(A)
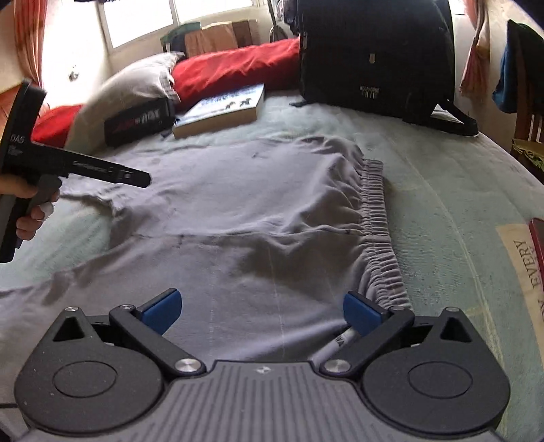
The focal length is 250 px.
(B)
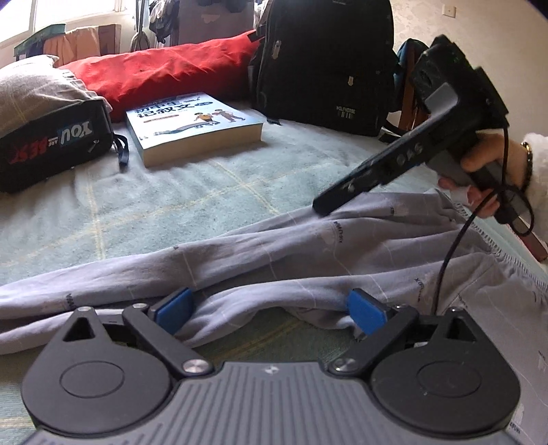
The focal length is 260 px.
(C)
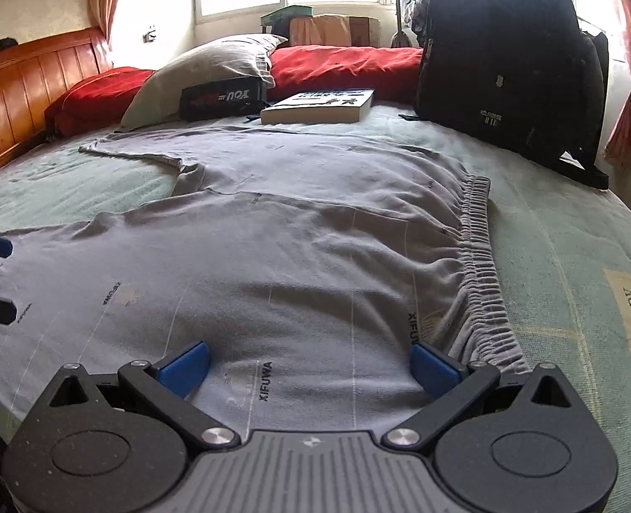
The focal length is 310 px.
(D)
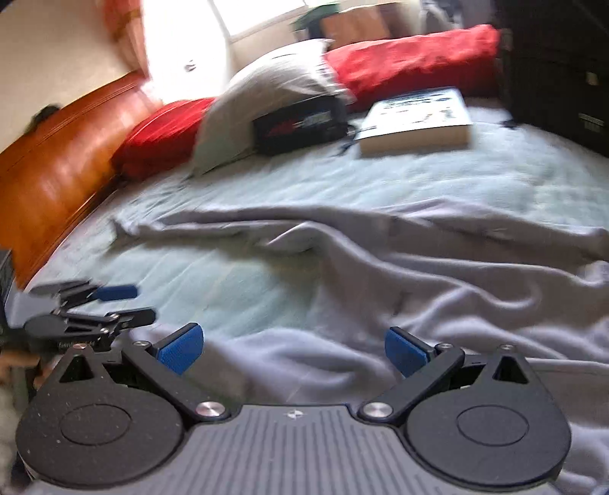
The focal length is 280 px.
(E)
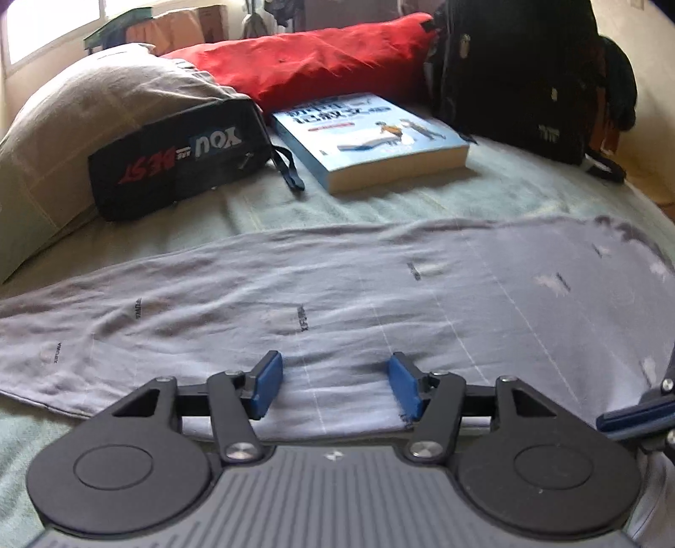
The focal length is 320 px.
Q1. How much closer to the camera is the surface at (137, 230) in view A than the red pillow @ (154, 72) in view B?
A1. 236 mm.

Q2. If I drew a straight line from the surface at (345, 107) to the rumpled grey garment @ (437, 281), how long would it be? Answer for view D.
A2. Approx. 435 mm.

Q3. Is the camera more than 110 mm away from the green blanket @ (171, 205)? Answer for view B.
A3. Yes.

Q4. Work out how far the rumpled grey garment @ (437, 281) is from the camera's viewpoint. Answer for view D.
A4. Approx. 175 mm.

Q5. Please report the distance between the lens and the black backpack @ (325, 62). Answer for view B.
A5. Approx. 447 mm.

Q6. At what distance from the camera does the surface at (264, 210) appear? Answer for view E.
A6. Approx. 274 mm.

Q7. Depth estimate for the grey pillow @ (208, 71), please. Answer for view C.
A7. Approx. 643 mm.

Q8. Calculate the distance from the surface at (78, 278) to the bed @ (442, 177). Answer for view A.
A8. Approx. 416 mm.

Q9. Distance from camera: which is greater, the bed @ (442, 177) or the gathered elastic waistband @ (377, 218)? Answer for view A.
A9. The bed.

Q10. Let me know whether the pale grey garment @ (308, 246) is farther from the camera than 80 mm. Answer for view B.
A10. Yes.

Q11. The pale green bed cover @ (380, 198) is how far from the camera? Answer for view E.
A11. Approx. 285 mm.

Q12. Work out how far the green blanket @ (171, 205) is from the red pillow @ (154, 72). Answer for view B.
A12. Approx. 459 mm.

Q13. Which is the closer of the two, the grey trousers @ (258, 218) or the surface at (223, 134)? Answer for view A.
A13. The grey trousers @ (258, 218).

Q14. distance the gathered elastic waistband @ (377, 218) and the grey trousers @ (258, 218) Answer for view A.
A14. Approx. 101 mm.

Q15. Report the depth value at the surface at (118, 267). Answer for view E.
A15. Approx. 226 mm.

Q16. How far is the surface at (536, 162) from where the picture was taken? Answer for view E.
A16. Approx. 386 mm.

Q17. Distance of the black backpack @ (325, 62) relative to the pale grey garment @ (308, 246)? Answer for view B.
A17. Approx. 466 mm.

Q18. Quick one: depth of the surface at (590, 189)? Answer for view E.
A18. Approx. 347 mm.

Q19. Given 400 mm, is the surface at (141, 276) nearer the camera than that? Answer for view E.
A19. Yes.

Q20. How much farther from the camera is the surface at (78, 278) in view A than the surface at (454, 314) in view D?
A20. 43 mm.

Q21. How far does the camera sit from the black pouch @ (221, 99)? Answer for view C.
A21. Approx. 616 mm.

